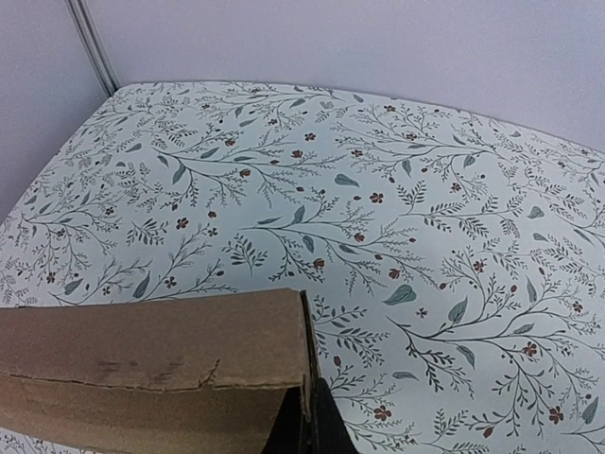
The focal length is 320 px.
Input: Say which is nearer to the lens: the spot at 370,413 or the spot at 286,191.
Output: The spot at 370,413 is closer.
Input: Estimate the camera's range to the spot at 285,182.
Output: Its depth is about 399 millimeters.
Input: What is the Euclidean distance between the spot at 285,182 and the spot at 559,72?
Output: That's roughly 458 millimeters.
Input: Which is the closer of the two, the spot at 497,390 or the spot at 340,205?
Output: Going with the spot at 497,390.
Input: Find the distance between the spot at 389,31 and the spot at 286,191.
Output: Close to 292 millimeters.
